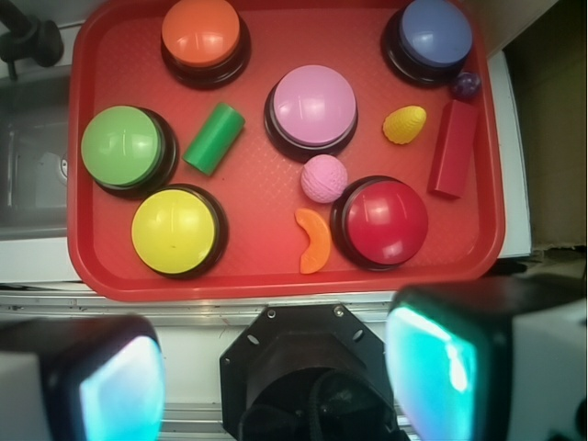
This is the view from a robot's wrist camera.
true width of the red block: 32 mm.
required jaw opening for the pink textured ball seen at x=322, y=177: 41 mm.
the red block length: 92 mm.
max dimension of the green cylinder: 63 mm.
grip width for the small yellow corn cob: 39 mm.
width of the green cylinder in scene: 30 mm.
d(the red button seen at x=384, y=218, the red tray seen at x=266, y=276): 118 mm.
